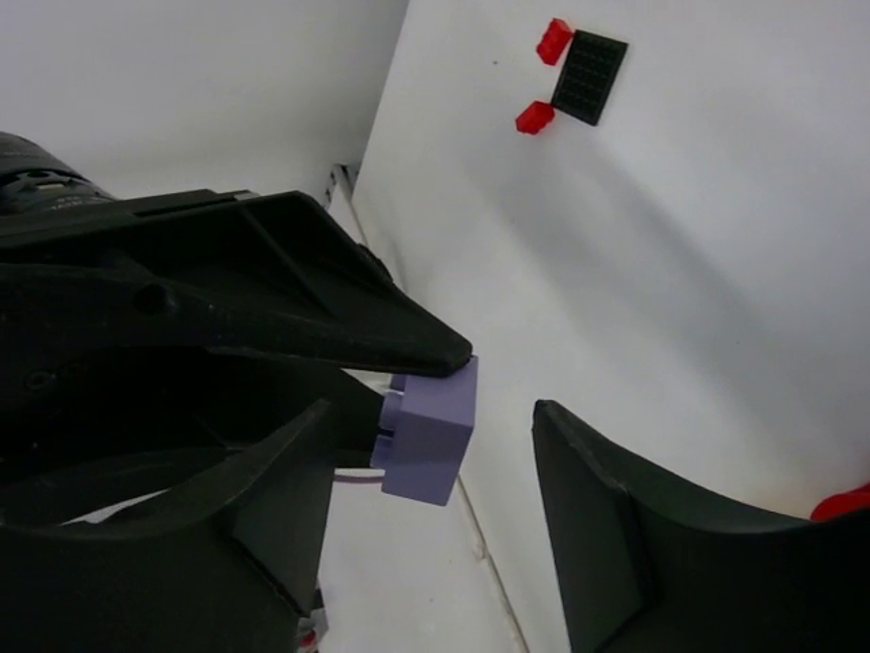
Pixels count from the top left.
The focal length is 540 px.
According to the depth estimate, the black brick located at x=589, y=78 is 330mm from the camera.
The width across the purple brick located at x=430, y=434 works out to 24mm.
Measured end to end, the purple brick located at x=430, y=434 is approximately 34mm.
